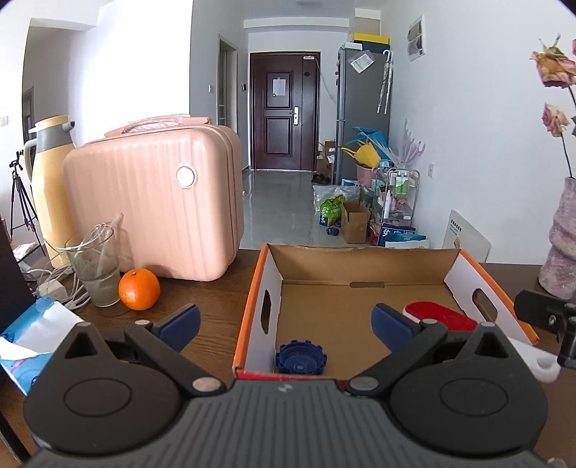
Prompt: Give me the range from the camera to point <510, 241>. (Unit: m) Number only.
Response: 0.77

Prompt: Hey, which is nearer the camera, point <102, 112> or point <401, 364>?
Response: point <401, 364>

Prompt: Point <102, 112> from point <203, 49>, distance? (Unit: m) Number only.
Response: 1.32

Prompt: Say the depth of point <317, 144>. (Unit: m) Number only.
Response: 4.31

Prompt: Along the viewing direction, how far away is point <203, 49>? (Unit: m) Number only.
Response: 2.22

